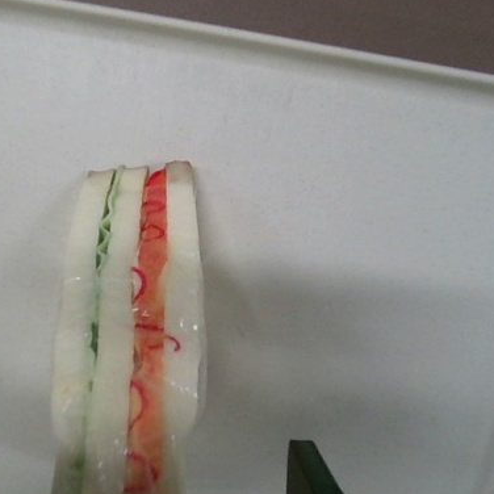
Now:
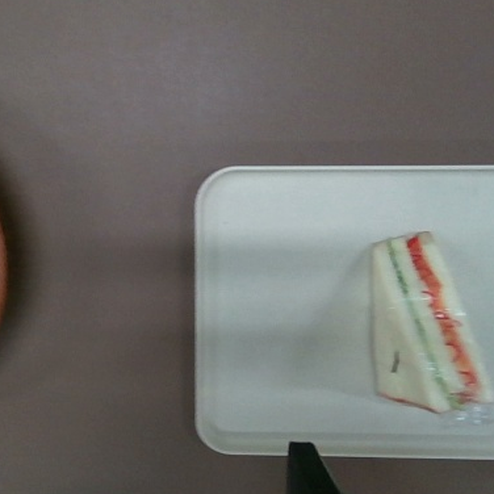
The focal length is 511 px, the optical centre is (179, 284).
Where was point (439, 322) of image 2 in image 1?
[137, 334]
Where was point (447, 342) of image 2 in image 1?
[134, 379]
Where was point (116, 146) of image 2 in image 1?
out of view
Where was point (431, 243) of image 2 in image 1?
[186, 183]
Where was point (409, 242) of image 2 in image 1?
[150, 178]
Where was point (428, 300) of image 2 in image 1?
[135, 286]
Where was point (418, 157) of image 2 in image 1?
[185, 11]
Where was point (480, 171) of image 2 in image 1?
[299, 62]
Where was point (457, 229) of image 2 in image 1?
[249, 171]
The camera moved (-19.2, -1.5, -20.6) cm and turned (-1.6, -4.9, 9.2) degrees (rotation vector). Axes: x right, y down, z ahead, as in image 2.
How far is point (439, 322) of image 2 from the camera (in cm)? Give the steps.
In image 1: (137, 334)
Lens distortion: small
With the camera's turn undone = (137, 334) rotated by (1.6, 4.9, -9.2) degrees = (188, 322)
Parallax in x = 188 − 439 = -251 px
Pixels from centre = 188 − 179 = 9 px
Depth = (focal length × move right − pixels from centre × move ahead) / parallax = (511 × (-19.2) − 9 × (-20.6)) / (-251) = (-9811.2 − (-185.4)) / (-251) = -9625.8 / (-251) = 38.3 cm
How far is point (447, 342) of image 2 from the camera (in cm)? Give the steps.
In image 1: (134, 379)
Lens distortion: small
With the camera's turn undone = (134, 379) rotated by (1.6, 4.9, -9.2) degrees = (192, 367)
Parallax in x = 192 − 447 = -255 px
Pixels from centre = 192 − 179 = 13 px
Depth = (focal length × move right − pixels from centre × move ahead) / parallax = (511 × (-19.2) − 13 × (-20.6)) / (-255) = (-9811.2 − (-267.8)) / (-255) = -9543.4 / (-255) = 37.4 cm
